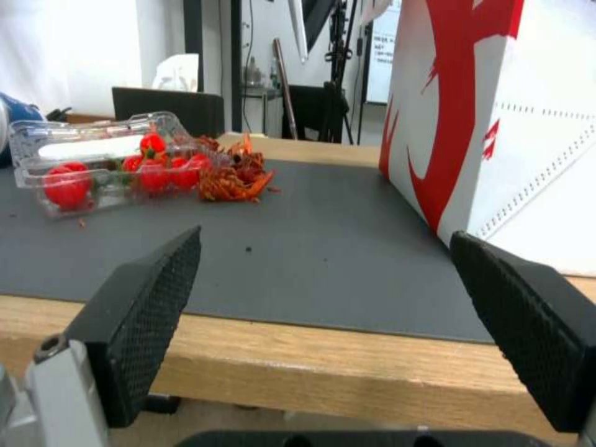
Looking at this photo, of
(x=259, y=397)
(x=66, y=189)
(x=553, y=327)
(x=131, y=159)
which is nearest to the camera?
(x=553, y=327)

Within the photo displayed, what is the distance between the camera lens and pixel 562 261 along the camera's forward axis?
0.790 ft

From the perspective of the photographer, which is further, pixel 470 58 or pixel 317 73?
pixel 317 73

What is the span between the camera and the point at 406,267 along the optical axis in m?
0.24

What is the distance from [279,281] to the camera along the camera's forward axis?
0.21m

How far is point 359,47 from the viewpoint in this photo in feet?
8.14

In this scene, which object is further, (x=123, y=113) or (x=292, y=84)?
(x=292, y=84)

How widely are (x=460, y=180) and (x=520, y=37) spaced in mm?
84

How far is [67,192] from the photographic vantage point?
11.00 inches

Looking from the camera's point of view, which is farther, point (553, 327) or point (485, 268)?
point (485, 268)

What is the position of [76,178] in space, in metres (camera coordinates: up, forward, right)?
(0.032, 0.273, -0.203)

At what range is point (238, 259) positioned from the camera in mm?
238

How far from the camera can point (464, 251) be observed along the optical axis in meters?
0.11

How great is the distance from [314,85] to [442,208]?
2625mm

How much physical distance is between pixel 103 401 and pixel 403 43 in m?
0.39

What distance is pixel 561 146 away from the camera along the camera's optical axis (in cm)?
22.1

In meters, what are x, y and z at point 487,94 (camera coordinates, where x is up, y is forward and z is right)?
(0.071, 0.217, 0.139)

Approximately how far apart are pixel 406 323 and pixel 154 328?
14.5cm

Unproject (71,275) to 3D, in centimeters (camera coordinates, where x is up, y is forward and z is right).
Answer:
(-2.7, 20.7, -15.8)

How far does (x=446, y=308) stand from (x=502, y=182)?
93 mm

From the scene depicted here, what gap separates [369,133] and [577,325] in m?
2.68

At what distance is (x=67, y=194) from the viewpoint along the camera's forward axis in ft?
0.92

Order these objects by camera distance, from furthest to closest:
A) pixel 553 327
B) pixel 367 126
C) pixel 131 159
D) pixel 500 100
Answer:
1. pixel 367 126
2. pixel 131 159
3. pixel 500 100
4. pixel 553 327
